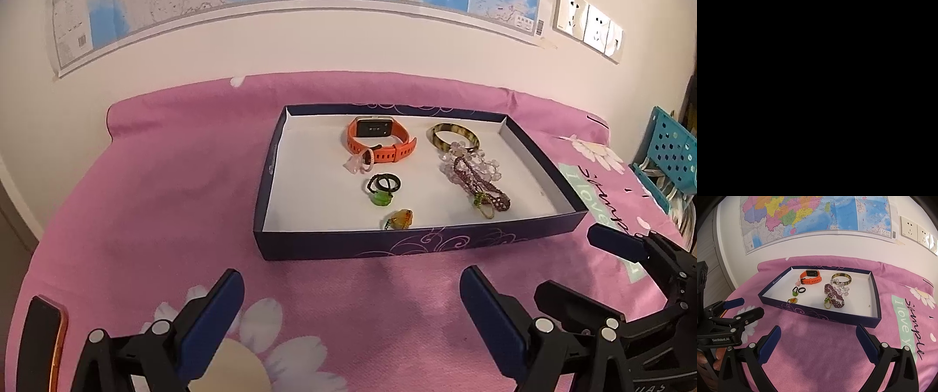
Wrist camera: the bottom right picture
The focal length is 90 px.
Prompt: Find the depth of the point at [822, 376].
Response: about 10.0 cm

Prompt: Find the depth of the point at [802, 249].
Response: about 37.5 cm

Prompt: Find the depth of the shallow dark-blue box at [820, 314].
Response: about 17.0 cm

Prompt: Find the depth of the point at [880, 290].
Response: about 22.0 cm

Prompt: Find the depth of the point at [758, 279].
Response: about 38.4 cm

